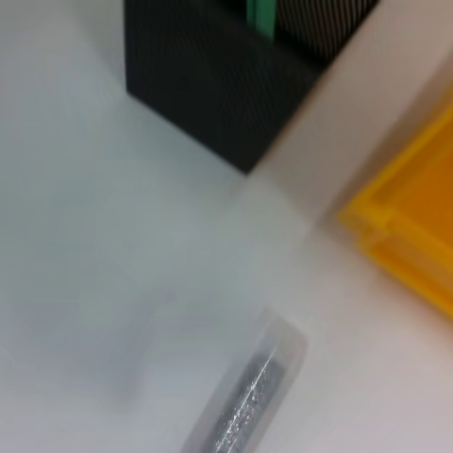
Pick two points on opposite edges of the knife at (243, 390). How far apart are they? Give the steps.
True span ≈ 2.6 cm
Edge pixels: (223, 379), (276, 410)
Span in pixels = √((276 − 223)² + (410 − 379)²) = 61 px
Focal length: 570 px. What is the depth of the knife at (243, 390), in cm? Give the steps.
Depth = focal length × true span ÷ span in pixels = 570 × 2.6 ÷ 61 = 24.3 cm
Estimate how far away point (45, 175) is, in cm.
26.2
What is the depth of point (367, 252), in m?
0.227
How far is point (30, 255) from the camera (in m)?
0.254
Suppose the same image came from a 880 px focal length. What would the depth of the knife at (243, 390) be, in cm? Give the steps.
Depth = focal length × true span ÷ span in pixels = 880 × 2.6 ÷ 61 = 37.5 cm
